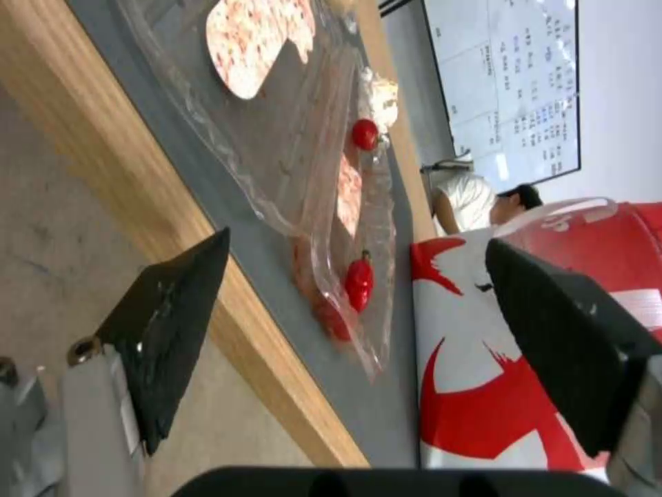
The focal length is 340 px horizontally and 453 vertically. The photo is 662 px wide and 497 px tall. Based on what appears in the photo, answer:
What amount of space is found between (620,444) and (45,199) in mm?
996

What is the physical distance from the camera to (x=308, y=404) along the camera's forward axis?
0.636ft

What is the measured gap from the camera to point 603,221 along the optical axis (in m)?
0.35

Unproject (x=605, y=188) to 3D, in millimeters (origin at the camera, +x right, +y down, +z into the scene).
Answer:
(2364, -391, 2839)

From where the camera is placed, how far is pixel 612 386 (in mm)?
75

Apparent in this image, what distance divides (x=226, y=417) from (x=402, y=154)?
2.867 ft

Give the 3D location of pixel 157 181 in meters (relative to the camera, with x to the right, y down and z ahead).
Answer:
(-0.064, -0.019, 0.124)

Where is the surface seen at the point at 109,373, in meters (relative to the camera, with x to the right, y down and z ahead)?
(-0.045, 0.019, 0.068)

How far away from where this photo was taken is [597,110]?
255.0 centimetres

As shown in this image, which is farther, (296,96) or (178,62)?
(296,96)

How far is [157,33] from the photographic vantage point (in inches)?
5.24

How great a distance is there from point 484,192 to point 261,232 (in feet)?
7.63

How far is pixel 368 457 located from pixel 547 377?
0.19 meters

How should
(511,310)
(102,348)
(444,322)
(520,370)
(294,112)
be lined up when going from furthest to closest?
(444,322) > (520,370) > (294,112) > (511,310) > (102,348)

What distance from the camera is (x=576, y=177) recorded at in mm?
2847

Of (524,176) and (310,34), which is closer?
(310,34)

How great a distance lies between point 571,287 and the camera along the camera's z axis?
0.293ft

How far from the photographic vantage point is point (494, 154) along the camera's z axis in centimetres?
315.0

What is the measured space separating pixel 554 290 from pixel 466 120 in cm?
328.0

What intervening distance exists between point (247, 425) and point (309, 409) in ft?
3.61

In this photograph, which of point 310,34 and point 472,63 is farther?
point 472,63

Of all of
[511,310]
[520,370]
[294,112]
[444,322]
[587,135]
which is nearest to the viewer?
[511,310]

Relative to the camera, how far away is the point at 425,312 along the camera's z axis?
0.45 metres
